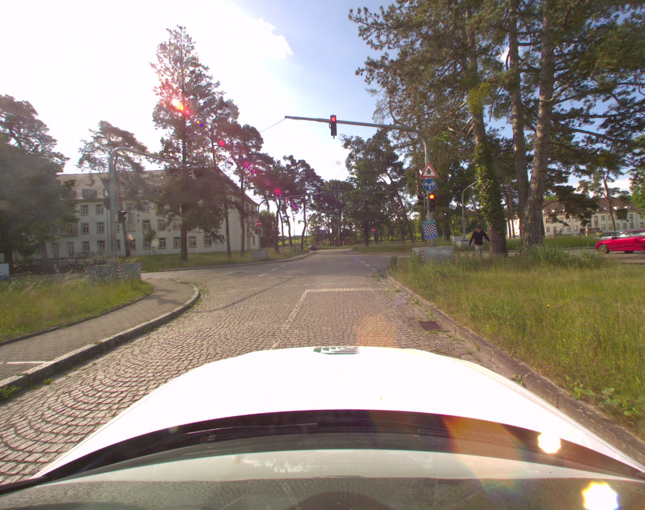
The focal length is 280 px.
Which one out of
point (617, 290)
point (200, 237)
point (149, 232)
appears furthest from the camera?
point (200, 237)

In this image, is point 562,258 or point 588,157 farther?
point 588,157

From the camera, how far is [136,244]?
179 feet

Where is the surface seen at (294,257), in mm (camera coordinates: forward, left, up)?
(35549, 3533, -244)

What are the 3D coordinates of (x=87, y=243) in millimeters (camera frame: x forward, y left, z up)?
(57189, 46911, 2256)

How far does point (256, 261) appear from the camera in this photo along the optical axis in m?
28.5

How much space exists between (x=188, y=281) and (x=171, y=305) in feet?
26.5

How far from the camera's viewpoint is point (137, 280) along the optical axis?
11.3 metres

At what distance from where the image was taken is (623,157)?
42.3 ft

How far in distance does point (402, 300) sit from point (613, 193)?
9376cm

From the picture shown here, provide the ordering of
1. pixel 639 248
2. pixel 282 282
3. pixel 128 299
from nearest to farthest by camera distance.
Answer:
pixel 128 299 < pixel 282 282 < pixel 639 248

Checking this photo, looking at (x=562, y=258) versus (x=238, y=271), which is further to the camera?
(x=238, y=271)

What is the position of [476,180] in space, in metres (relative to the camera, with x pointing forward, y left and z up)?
(13.03, -7.48, 3.59)

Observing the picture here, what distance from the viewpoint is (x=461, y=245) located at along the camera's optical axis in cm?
2891

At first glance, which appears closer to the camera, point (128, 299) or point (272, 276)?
point (128, 299)

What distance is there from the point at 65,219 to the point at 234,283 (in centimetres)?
2516

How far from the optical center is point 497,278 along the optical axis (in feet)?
24.3

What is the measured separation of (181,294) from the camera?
10104 millimetres

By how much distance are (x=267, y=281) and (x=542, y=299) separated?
9954 mm

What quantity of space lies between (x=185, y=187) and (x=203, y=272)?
10.7 meters

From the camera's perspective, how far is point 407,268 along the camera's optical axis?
10.3 m

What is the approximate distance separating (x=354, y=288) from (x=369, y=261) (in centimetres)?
1255

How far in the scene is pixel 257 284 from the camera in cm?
1198
